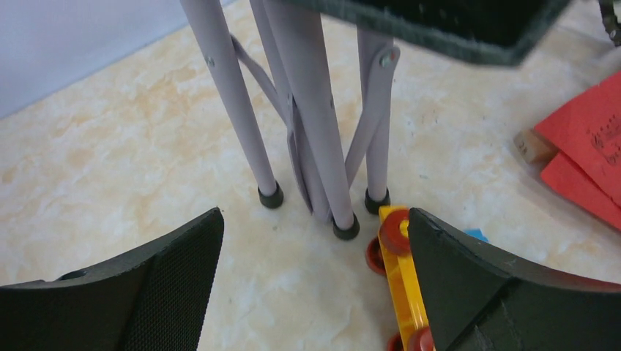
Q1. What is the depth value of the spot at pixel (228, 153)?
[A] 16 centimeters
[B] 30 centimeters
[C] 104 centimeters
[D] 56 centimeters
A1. [B]

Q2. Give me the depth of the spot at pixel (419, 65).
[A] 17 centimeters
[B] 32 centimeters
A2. [B]

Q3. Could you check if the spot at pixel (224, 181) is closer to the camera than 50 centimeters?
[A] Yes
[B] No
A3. [A]

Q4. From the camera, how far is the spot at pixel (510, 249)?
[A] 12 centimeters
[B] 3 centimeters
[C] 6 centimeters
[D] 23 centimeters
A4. [D]

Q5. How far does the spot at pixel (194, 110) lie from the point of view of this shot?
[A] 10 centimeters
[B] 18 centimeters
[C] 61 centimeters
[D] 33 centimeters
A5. [D]

